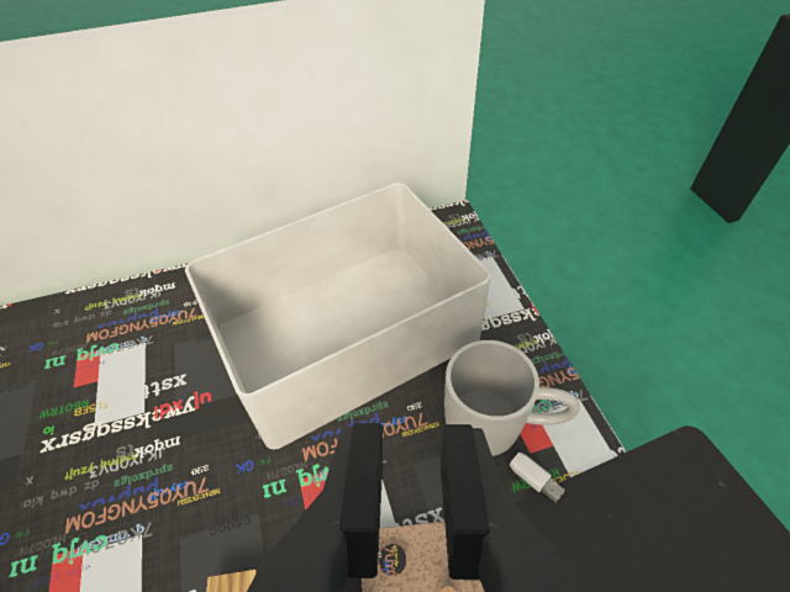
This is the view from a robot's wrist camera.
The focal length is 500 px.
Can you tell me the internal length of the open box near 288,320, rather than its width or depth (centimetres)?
23.9
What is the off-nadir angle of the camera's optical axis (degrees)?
40
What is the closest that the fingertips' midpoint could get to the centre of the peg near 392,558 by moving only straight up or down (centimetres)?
4.5
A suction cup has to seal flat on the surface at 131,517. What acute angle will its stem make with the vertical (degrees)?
0
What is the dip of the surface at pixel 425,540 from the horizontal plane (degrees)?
0
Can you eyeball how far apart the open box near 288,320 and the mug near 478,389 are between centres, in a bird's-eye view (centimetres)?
17.2
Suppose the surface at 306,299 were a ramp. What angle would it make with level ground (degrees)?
0
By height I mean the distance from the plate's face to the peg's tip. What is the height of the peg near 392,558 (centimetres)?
0.6
